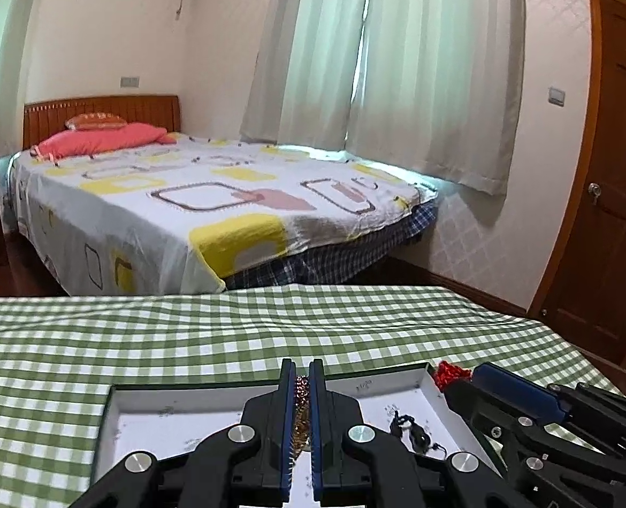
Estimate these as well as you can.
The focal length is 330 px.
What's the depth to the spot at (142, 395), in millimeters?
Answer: about 252 millimeters
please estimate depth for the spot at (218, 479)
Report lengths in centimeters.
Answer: about 5.8 centimeters
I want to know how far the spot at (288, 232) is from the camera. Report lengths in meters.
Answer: about 0.671 meters
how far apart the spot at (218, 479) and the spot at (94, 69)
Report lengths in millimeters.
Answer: about 2771 millimeters
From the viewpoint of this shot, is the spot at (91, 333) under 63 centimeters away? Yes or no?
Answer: yes
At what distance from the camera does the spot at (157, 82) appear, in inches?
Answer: about 90.6 inches
